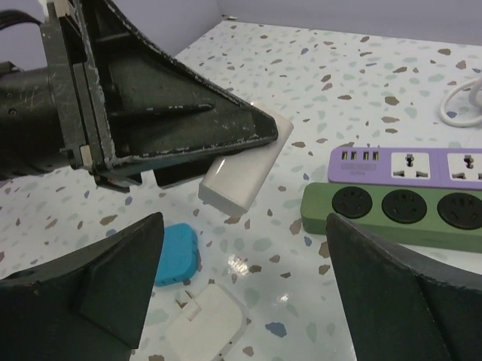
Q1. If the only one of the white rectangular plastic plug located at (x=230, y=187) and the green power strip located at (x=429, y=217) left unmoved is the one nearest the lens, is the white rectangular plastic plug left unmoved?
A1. yes

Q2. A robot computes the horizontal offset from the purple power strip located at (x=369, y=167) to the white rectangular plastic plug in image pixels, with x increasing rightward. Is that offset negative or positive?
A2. negative

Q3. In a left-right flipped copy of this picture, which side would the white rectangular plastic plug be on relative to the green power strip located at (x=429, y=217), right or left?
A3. right

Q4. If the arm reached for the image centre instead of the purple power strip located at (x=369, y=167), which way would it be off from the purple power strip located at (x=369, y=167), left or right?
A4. left

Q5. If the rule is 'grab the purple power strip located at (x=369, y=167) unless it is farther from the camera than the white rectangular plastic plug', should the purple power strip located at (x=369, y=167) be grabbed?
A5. no

